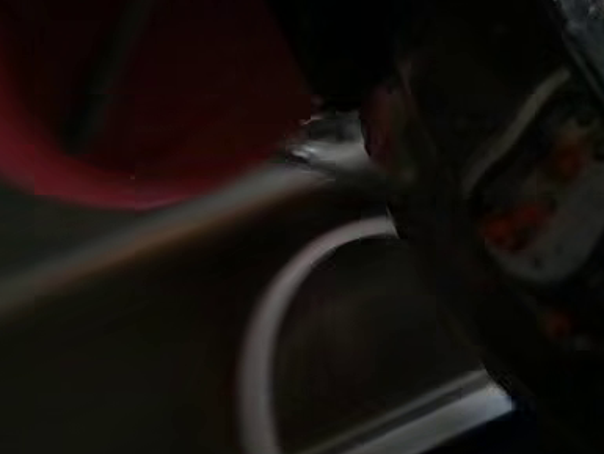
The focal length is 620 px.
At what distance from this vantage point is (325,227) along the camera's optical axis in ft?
1.35

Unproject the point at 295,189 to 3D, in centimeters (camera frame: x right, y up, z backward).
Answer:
(-0.5, 2.6, -42.0)

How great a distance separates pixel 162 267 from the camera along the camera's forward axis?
418 millimetres

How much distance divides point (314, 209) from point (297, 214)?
12 millimetres

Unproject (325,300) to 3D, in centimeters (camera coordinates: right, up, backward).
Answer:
(1.4, -4.5, -38.7)

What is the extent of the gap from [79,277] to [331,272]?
6.52 inches

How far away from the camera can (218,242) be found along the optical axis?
420 millimetres

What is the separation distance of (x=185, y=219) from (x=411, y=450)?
20.1 cm

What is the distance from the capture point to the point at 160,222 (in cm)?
41.7

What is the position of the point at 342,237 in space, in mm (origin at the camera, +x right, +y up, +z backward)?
(25, -7, -393)

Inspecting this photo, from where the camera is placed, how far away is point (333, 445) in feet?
1.12

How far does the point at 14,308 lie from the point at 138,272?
80 millimetres

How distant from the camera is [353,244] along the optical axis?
400 millimetres

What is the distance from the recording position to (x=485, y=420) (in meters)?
0.34

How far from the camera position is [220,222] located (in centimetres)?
42.1

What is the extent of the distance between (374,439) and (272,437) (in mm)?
55

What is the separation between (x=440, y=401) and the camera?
34.0cm
